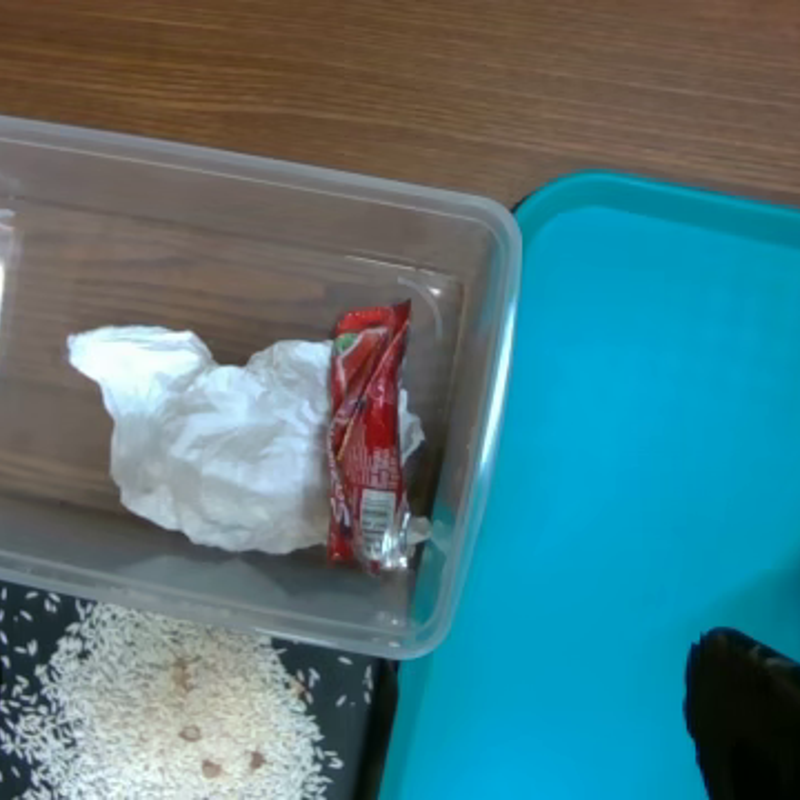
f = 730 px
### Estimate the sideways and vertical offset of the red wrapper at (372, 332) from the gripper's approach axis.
The in-plane displacement from the gripper axis to the red wrapper at (372, 332) amounts to 12 mm to the right and 56 mm down.

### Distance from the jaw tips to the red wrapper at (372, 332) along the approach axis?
The red wrapper lies ahead of the gripper tips, along the gripper axis, by 267 mm.

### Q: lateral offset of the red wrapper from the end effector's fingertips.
With respect to the gripper tips, the lateral displacement of the red wrapper is 12 mm to the right.

